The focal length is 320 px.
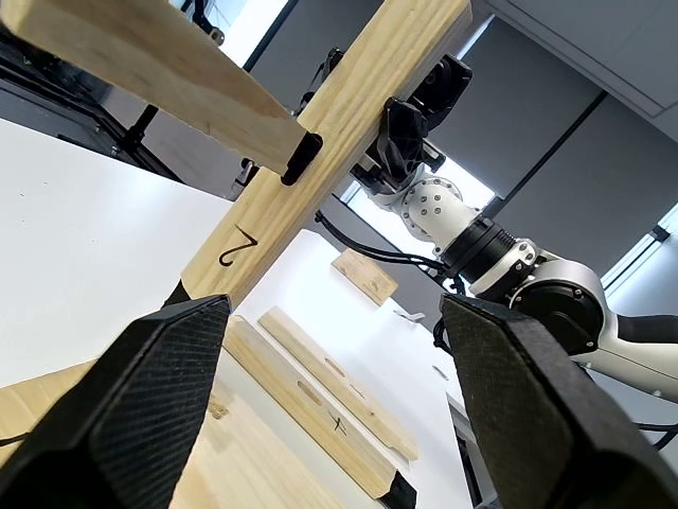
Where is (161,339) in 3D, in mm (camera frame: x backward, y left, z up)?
(-63, 35, -12)

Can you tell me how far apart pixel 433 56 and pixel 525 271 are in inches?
8.38

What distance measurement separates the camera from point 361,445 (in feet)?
0.930

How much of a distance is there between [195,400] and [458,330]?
0.068 metres

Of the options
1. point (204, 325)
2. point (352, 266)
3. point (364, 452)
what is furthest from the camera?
point (352, 266)

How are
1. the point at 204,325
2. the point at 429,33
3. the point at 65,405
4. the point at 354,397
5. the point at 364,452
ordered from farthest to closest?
the point at 354,397, the point at 364,452, the point at 429,33, the point at 204,325, the point at 65,405

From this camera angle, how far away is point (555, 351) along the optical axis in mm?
62

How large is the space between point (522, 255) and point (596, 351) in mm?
111

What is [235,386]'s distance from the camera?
271 millimetres

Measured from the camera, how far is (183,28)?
9.4cm

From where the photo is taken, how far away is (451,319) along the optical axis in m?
0.089

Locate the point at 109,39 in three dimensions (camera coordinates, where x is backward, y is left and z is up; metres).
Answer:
(-0.086, 0.062, 0.064)

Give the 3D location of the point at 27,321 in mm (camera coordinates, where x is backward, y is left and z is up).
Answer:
(-195, 191, -27)

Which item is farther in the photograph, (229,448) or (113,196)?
(113,196)

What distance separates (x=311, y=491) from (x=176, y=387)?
0.182 m

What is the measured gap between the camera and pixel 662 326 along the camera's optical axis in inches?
11.43

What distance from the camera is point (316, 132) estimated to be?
168 millimetres

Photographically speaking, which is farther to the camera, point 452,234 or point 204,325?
point 452,234

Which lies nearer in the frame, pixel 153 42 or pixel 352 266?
pixel 153 42

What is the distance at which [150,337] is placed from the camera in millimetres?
62

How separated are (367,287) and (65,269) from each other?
35.34 inches

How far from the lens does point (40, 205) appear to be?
292mm

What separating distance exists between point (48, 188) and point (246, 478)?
0.342 metres
